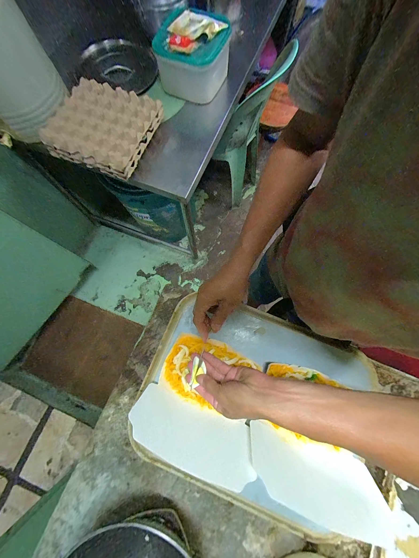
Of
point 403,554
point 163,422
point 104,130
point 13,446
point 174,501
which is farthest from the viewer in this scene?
point 13,446

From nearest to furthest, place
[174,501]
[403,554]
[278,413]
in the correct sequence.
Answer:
[278,413]
[174,501]
[403,554]

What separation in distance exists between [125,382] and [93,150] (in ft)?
2.094

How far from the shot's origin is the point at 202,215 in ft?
4.577

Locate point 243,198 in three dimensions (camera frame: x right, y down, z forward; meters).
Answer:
(0.233, -0.550, 1.433)

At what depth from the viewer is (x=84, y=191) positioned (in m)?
0.947

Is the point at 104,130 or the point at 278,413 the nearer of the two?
the point at 278,413

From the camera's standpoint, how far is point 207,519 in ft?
1.261

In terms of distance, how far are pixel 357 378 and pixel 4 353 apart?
1421 mm

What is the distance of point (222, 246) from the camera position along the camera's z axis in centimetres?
136.7

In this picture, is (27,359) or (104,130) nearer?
(104,130)

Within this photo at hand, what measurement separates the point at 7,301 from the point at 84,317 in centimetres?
35.1

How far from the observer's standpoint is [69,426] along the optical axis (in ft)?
3.270

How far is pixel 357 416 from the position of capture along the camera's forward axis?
9.25 inches

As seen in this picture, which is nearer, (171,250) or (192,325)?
(192,325)

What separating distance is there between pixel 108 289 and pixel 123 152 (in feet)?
2.882

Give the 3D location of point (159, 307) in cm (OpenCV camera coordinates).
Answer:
(-11.6, 6.7, 48.7)

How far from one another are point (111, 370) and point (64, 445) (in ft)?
1.160

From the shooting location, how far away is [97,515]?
380 mm

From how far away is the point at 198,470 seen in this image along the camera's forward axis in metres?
0.284

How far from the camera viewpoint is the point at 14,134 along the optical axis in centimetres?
65.9

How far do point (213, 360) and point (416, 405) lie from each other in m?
0.260

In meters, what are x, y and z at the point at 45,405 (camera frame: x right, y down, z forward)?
(-0.808, 0.623, 1.033)
